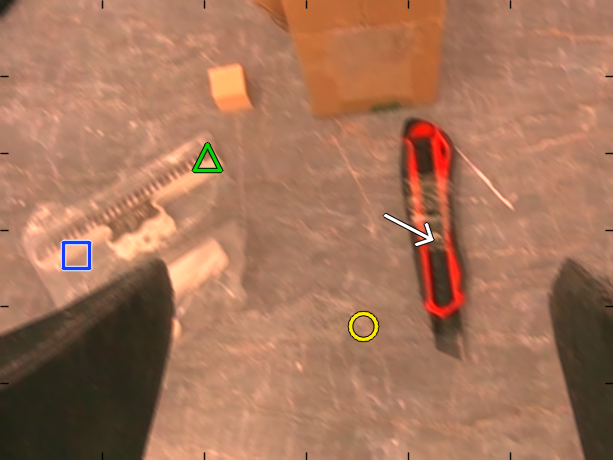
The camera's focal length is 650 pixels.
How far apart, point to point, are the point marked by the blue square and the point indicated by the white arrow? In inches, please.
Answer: roughly 10 inches
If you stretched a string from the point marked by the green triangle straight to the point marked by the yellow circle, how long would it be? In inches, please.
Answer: roughly 7 inches
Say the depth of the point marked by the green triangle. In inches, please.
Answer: roughly 19 inches
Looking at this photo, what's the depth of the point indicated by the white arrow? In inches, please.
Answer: roughly 17 inches
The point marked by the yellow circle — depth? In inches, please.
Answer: roughly 18 inches
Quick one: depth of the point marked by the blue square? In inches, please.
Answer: roughly 19 inches
